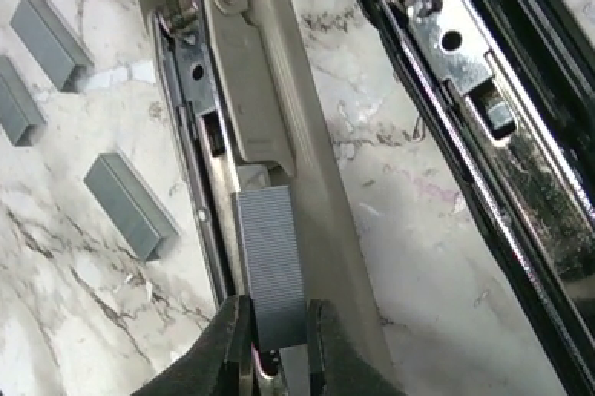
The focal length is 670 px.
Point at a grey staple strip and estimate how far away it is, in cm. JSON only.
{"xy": [123, 197], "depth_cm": 21.3}
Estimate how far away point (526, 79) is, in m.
0.122
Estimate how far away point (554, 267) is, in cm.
12.0
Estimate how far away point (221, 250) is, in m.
0.165
